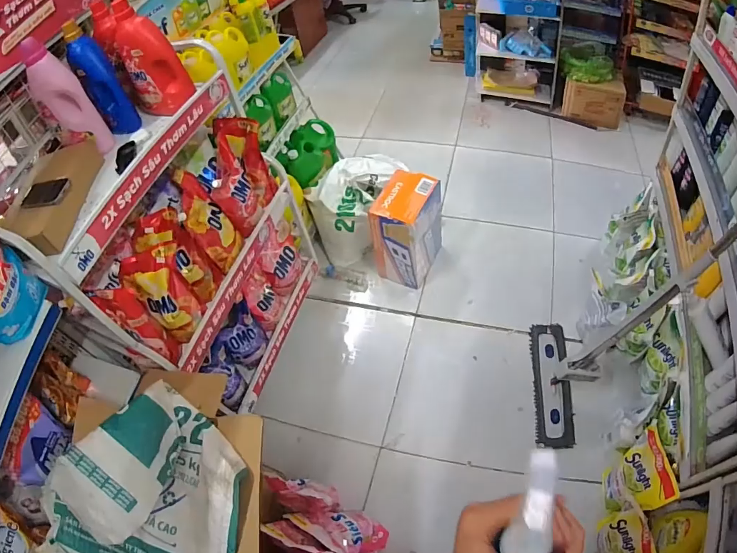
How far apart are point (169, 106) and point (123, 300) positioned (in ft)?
1.565

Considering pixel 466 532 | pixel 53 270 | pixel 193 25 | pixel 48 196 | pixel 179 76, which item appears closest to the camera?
pixel 466 532

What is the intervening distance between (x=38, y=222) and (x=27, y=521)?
75.7 cm

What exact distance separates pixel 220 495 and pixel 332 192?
4.037 feet

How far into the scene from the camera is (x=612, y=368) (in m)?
1.427

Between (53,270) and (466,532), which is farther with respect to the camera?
(53,270)

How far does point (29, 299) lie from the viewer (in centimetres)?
70.5

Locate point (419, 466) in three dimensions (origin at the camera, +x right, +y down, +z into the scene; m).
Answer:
(0.165, 0.605, 1.315)

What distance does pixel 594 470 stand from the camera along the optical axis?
1183 mm

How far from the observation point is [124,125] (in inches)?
37.95

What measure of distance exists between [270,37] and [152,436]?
1368 millimetres

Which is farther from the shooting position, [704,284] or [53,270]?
[704,284]

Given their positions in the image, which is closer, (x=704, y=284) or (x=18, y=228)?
(x=18, y=228)

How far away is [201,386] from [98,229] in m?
0.401

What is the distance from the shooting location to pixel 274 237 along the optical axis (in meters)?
1.460

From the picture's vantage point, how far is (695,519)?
78.9cm

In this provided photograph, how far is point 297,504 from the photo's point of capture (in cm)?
110.0

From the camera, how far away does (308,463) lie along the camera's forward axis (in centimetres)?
140.6

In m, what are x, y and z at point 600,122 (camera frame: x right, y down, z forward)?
(1.271, -0.849, 2.075)

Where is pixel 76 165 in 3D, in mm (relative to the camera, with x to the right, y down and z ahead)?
(-681, -264, 848)

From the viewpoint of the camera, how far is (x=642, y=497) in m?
0.950

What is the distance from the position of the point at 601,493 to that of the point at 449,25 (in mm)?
2874

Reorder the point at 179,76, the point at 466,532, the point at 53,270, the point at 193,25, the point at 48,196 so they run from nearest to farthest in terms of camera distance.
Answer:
1. the point at 466,532
2. the point at 53,270
3. the point at 48,196
4. the point at 179,76
5. the point at 193,25
